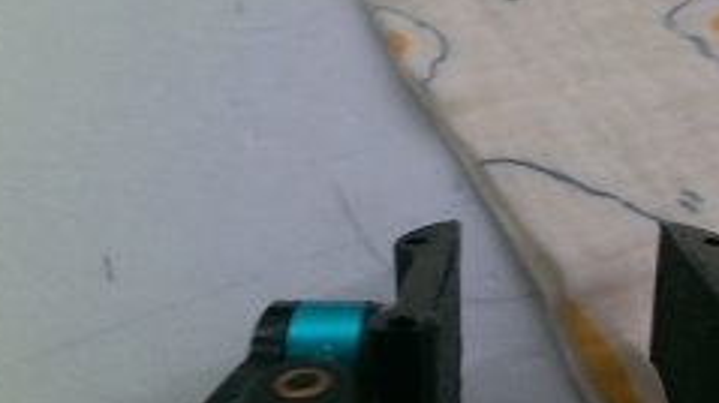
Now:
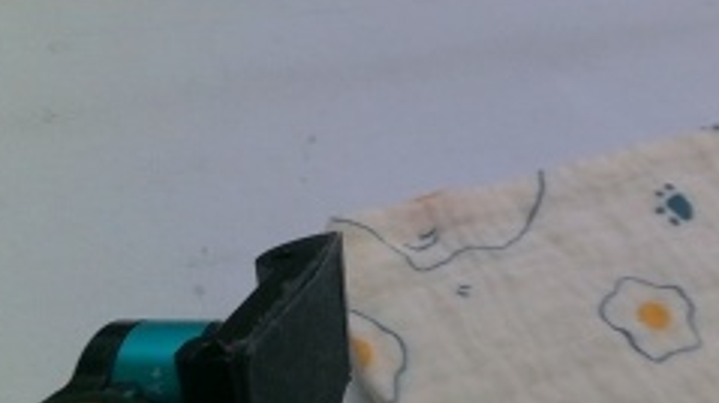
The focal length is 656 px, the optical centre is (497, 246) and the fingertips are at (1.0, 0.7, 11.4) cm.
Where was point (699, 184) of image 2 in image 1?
out of view
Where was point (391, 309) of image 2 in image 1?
[433, 8]
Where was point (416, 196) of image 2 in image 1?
out of view
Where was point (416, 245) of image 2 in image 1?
out of view
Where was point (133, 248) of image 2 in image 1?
out of view
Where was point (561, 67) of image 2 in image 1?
out of view
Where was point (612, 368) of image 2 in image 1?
[677, 69]
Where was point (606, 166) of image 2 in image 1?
out of view
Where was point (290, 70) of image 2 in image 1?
out of view
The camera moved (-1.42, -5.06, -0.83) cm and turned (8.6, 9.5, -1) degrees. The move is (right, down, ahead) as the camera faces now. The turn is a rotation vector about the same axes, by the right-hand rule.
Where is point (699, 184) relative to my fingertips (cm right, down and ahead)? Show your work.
Same point in image 1: out of view, so can't triangulate
Depth by eye ~ 23.7 cm
Right of the camera = (x - centre x) * depth / focal length = (699 - 497) * 23.7 / 656 = 7.3 cm
Down from the camera = (y - centre y) * depth / focal length = (184 - 246) * 23.7 / 656 = -2.2 cm
From the fingertips = (right, down, depth) - fingertips = (7.3, -2.2, 23.7) - (1.0, 0.7, 11.4) = (6.3, -2.9, 12.3) cm
Would the fingertips close on that exact spot? no
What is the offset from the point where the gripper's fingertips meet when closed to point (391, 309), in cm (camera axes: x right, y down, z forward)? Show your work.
Same point in image 1: (433, 8)
Lens distortion: small
Corrected for the turn = (433, 8) rotated by (-8.6, -9.5, 1) degrees = (329, 107)
Parallax in y = 107 - 309 = -202 px
Pixels from centre = 107 - 246 = -139 px
Depth = (focal length * move down - pixels from centre * move ahead) / parallax = (656 * (-5.06) - (-139) * (-0.83)) / (-202) = (-3319.36 - 115.37) / (-202) = -3434.73 / (-202) = 17.0 cm
Right of the camera = (x - centre x) * depth / focal length = (391 - 497) * 17.0 / 656 = -2.7 cm
Down from the camera = (y - centre y) * depth / focal length = (309 - 246) * 17.0 / 656 = 1.6 cm
From the fingertips = (right, down, depth) - fingertips = (-2.7, 1.6, 17.0) - (1.0, 0.7, 11.4) = (-3.7, 0.9, 5.6) cm
Would the fingertips close on that exact spot? no
